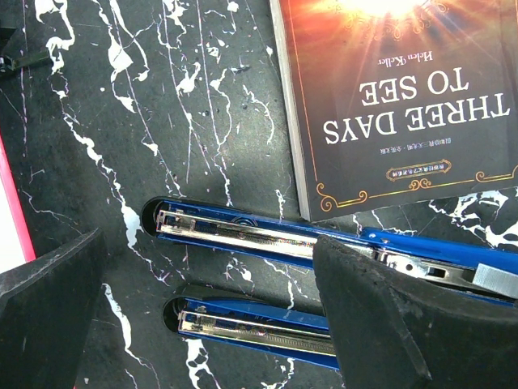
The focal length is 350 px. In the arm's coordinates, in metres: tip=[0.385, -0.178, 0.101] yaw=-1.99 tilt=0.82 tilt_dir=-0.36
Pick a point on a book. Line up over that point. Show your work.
Book: at (409, 83)
Where the gripper would land: (214, 221)
Gap right in the image ≈ 0.115 m
Gap up in the image ≈ 0.082 m
Image right, in the arm's axes = (cos(yaw), sin(yaw)) = (cos(-1.99), sin(-1.99)) = (-0.407, -0.913)
Image up, in the arm's axes = (-sin(yaw), cos(yaw)) = (0.913, -0.407)
Move = gap right × image right + gap up × image up = 0.115 × (-0.407, -0.913) + 0.082 × (0.913, -0.407) = (0.028, -0.138) m
Goal = tip + move = (0.385, -0.178) + (0.028, -0.138) = (0.413, -0.316) m
Length of the move = √(0.028² + (-0.138)²) = 0.141 m
Already lined up (within 0.02 m)? 0.141 ≥ 0.02, so no
